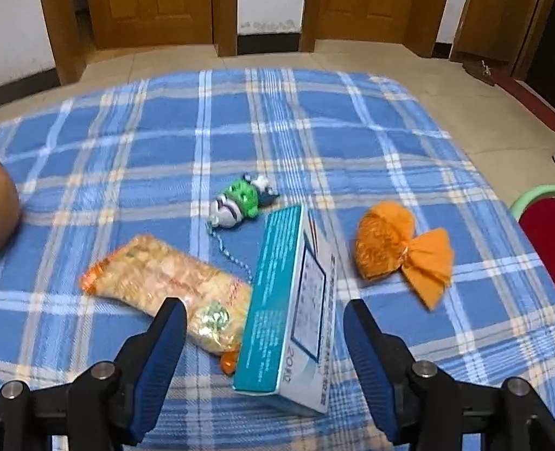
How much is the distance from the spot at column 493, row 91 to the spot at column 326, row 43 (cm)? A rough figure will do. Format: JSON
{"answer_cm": 115}
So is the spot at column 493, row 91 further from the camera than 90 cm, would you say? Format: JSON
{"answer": true}
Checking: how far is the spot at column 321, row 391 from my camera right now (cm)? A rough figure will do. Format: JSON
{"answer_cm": 13}
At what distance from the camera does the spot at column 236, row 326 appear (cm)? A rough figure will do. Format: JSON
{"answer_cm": 15}
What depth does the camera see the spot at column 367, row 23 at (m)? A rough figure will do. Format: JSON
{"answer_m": 1.85}
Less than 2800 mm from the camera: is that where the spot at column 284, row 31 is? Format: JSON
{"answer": true}
